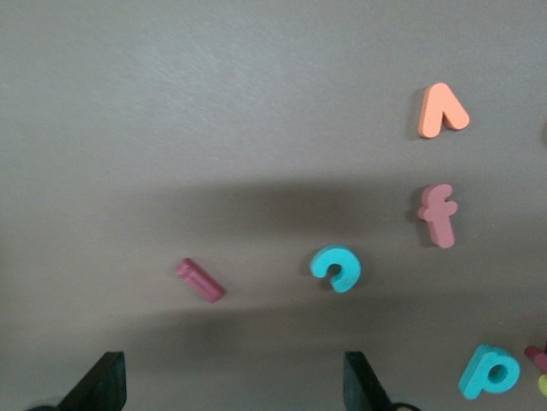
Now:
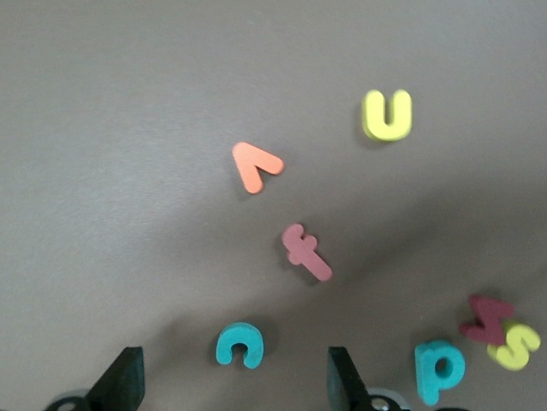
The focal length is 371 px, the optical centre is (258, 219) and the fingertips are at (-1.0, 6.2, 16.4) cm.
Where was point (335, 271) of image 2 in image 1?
[456, 244]
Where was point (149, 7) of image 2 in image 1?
out of view
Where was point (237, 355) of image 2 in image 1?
[329, 274]
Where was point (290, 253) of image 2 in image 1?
[427, 209]
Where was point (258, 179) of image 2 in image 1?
[438, 126]
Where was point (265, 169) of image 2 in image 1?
[450, 120]
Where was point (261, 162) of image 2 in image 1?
[449, 111]
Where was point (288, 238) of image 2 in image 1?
[433, 195]
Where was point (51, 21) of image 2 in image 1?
out of view
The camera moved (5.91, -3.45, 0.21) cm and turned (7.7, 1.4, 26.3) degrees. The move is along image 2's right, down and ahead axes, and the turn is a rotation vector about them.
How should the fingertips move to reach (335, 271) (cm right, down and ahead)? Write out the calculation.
In image 1: (456, 244)
Lens distortion: small
With the camera's turn undone = (456, 244) rotated by (-7.7, -1.4, -26.3) degrees = (447, 204)
Parallax in x = 447 - 335 = 112 px
Pixels from centre = 447 - 258 = 189 px
Depth = (focal length × move right - pixels from centre × move ahead) / parallax = (371 × 5.91 - 189 × 0.21) / 112 = (2192.61 - 39.69) / 112 = 2152.92 / 112 = 19.2 cm
Right of the camera = (x - centre x) × depth / focal length = (335 - 258) × 19.2 / 371 = 4.0 cm
Down from the camera = (y - centre y) × depth / focal length = (271 - 219) × 19.2 / 371 = 2.7 cm
Offset = (right, down, depth) - fingertips = (4.0, 2.7, 19.2) - (-1.0, 6.2, 16.4) = (5.0, -3.5, 2.8) cm
Is that point where the fingertips would close? no
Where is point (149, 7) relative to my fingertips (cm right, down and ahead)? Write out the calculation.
In image 1: out of view, so can't triangulate
Depth ≈ 18.2 cm
Right of the camera = (x - centre x) × depth / focal length = (149 - 258) × 18.2 / 371 = -5.3 cm
Down from the camera = (y - centre y) × depth / focal length = (7 - 219) × 18.2 / 371 = -10.4 cm
Offset = (right, down, depth) - fingertips = (-5.3, -10.4, 18.2) - (-1.0, 6.2, 16.4) = (-4.3, -16.6, 1.8) cm
Is that point where the fingertips would close? no
